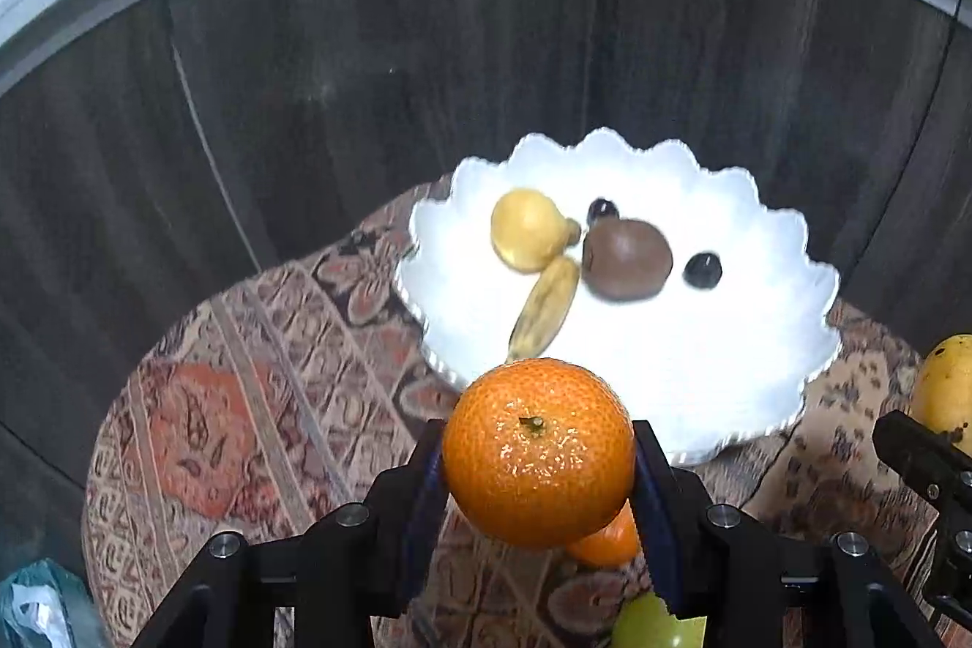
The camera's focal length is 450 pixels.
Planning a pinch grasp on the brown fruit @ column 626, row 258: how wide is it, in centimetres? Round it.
6
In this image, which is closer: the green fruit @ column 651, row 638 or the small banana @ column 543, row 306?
green fruit
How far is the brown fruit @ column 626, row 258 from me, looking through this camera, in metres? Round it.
0.29
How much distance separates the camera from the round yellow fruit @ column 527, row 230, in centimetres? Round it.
31
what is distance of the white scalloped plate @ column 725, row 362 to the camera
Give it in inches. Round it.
11
